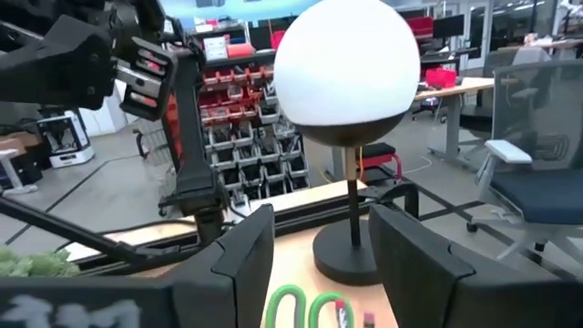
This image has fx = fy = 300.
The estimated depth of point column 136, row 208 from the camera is 2.77 m.
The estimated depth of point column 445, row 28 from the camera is 3.71 m.
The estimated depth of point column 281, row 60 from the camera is 0.38 m.
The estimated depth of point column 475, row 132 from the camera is 2.73 m.
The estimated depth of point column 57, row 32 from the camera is 0.20 m.
